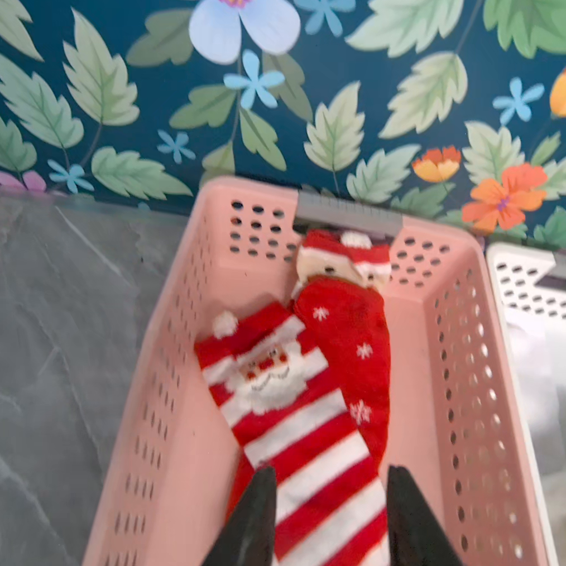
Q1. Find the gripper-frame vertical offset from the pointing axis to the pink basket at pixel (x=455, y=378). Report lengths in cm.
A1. 10.6 cm down.

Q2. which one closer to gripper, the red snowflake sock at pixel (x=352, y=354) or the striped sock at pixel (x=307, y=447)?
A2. The striped sock.

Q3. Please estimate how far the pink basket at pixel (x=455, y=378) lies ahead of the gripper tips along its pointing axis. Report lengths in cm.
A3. ~15.7 cm.

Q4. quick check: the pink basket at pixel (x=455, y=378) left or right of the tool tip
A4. Right.

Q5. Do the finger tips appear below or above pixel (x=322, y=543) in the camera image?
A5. Above.

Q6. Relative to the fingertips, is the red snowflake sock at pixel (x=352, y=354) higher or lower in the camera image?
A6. Higher.

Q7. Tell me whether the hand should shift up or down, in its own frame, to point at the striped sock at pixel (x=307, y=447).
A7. Down.

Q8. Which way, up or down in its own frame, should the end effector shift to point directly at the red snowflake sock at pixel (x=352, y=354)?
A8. Down.

